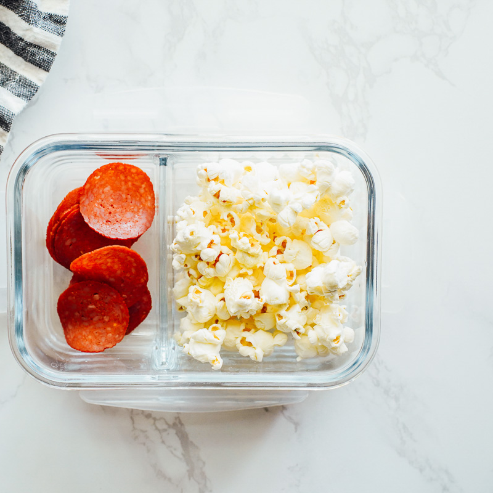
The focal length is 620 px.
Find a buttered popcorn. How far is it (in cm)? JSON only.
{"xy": [264, 259], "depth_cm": 32.2}
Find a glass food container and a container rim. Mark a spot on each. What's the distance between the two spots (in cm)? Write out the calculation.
Glass food container: pixel (154, 341), depth ≈ 36.0 cm
Container rim: pixel (192, 145), depth ≈ 33.8 cm
Difference across the image ≈ 11.3 cm
Depth difference = 36.0 - 33.8 = 2.2 cm
Distance = √(difference across the image² + depth difference²) = √(11.3² + 2.2²) = 11.5 cm
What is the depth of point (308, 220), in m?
0.318
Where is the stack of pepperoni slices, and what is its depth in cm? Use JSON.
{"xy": [103, 256], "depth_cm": 32.4}
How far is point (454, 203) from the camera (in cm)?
38.3
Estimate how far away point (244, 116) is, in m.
0.369
